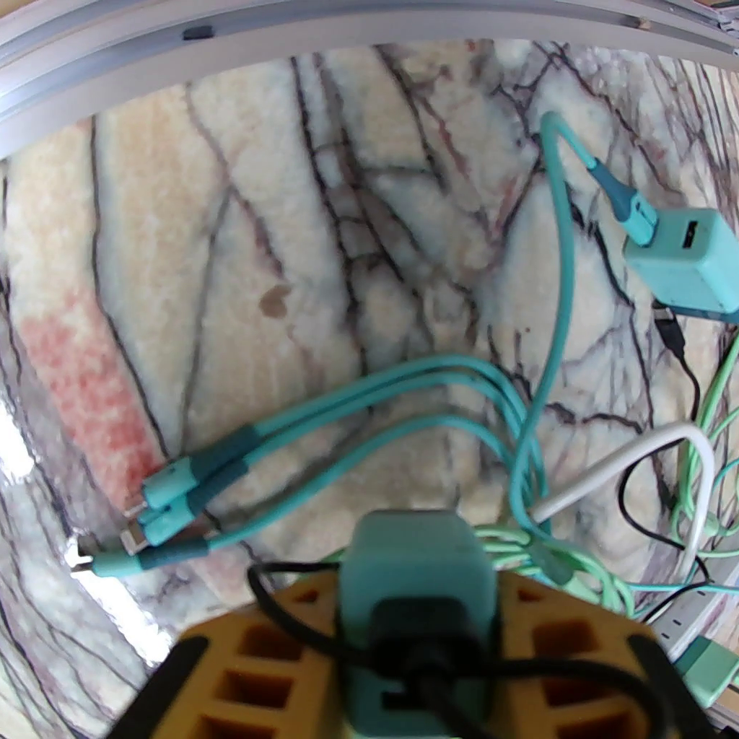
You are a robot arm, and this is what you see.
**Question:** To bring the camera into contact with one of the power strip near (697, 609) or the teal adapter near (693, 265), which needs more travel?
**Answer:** the power strip

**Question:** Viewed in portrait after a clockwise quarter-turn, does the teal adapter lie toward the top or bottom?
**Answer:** bottom

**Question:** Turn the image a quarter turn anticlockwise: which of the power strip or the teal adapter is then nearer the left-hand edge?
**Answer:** the teal adapter

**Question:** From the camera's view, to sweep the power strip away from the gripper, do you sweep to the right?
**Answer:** yes

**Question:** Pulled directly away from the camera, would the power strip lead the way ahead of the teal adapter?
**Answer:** yes

